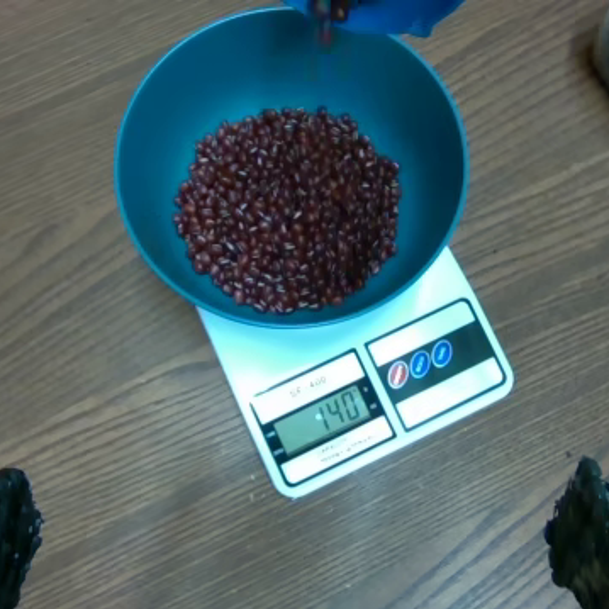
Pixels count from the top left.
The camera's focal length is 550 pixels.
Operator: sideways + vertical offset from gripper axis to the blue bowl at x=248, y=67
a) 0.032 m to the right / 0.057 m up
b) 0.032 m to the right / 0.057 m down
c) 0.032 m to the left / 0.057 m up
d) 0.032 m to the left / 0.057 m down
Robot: c
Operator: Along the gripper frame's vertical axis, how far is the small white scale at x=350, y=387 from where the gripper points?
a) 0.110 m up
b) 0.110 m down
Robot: b
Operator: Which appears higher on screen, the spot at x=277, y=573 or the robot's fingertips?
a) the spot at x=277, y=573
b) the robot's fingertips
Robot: b
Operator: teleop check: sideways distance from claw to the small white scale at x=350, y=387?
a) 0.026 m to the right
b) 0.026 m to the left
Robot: a
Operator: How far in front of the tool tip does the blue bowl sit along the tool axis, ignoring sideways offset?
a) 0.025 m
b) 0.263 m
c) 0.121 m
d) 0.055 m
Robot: b
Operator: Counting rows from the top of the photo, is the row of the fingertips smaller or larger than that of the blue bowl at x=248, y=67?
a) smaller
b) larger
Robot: b
